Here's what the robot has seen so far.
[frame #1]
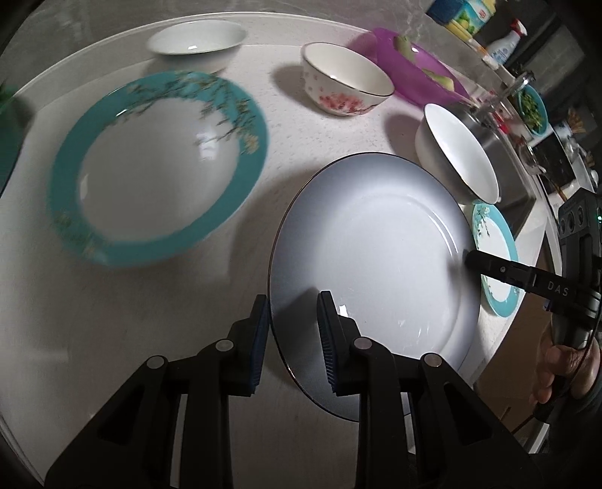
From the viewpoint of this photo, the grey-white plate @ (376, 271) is 15.9 cm away.
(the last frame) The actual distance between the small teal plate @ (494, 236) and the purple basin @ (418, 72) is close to 30.2 cm.
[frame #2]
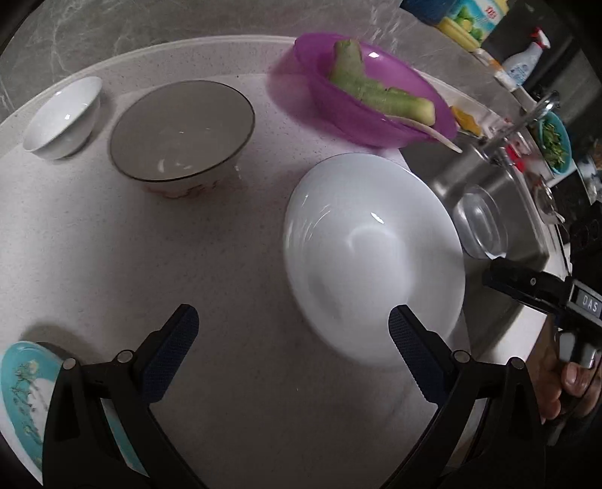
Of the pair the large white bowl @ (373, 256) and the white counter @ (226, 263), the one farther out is the large white bowl.
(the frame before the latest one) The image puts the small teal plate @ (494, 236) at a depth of 29.4 cm.
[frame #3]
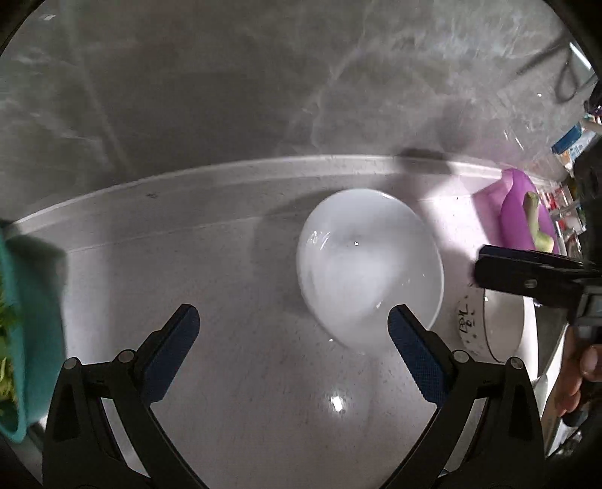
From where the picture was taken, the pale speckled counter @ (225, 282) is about 17.9 cm away.
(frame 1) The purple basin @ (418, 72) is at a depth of 26.3 cm.
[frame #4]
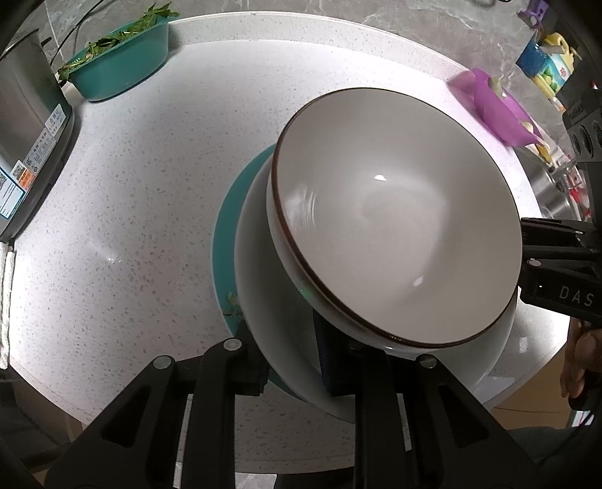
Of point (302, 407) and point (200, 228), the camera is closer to point (302, 407).
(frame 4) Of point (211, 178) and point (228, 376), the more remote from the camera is point (211, 178).
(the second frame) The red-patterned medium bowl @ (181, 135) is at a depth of 18.2 cm.
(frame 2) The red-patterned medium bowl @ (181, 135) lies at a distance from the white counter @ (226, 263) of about 12.9 cm.
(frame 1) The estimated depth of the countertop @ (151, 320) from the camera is 14.9 cm.
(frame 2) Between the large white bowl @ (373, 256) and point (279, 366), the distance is 11.3 cm.
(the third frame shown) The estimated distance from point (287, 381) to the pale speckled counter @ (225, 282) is 9.1 cm.
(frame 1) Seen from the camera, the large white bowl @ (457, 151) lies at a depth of 31.2 cm.
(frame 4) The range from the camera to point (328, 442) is 13.9 cm.
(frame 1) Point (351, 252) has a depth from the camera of 15.4 cm.
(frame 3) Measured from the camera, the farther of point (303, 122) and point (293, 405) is point (293, 405).
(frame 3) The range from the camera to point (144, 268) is 16.5 cm.
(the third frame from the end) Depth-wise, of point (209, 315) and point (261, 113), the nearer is point (209, 315).
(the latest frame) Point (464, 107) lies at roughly 36.1 cm from the camera.
